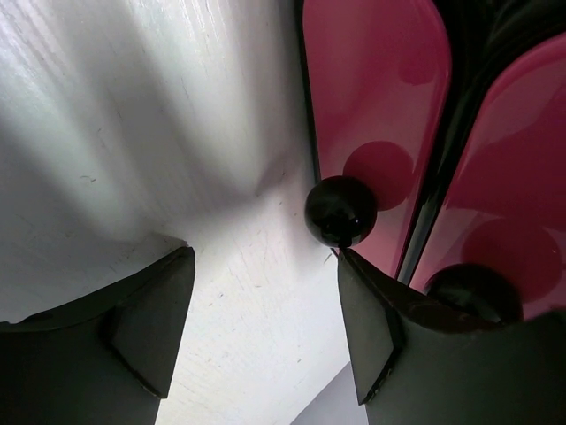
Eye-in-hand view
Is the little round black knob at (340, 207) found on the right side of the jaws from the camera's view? yes
